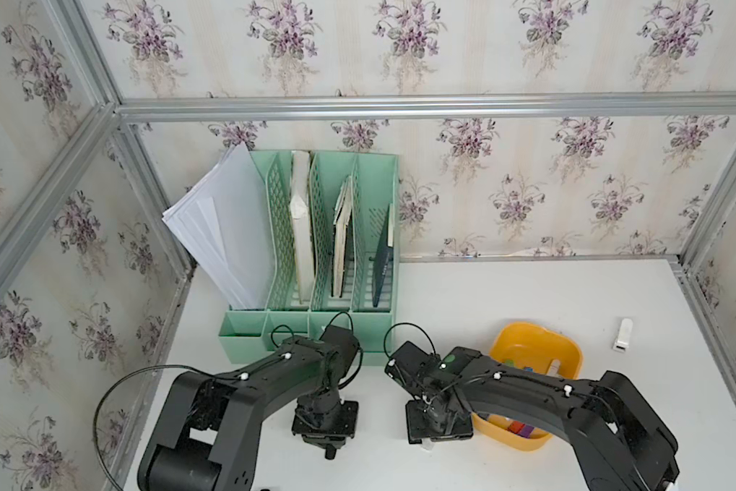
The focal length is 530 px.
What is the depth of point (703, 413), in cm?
98.5
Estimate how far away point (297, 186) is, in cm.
96.8
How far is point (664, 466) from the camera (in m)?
0.564
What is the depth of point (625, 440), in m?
0.567
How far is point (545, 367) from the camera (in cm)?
103.6
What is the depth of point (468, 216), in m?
1.189
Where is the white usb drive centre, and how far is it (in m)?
(412, 458), 0.924 m
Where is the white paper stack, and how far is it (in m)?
(227, 222), 0.965 m
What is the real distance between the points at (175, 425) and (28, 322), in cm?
44.4
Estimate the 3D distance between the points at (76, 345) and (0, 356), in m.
0.168
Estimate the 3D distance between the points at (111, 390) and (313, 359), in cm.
25.1
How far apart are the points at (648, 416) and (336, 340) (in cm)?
45.7
